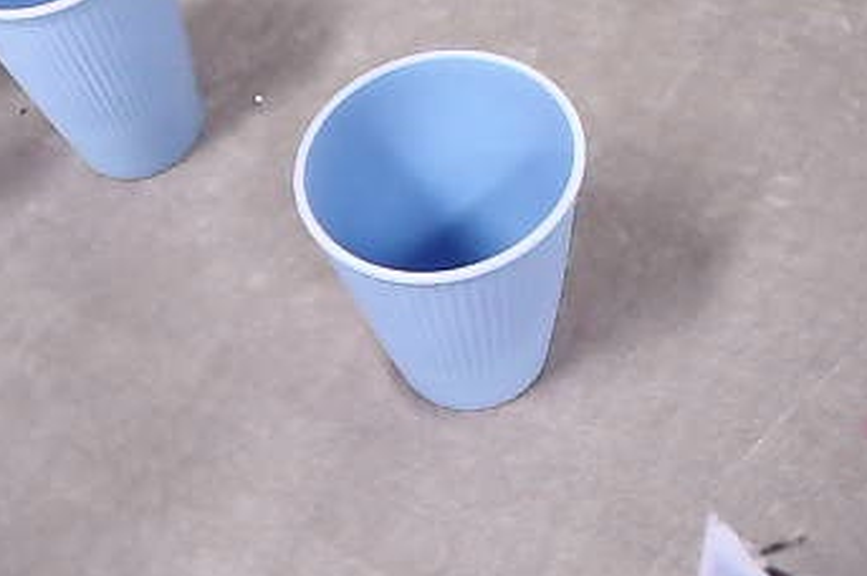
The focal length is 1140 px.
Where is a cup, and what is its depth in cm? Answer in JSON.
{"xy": [441, 170], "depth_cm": 38.2}
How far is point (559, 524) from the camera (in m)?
0.376
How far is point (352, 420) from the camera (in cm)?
40.9
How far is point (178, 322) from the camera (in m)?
0.444
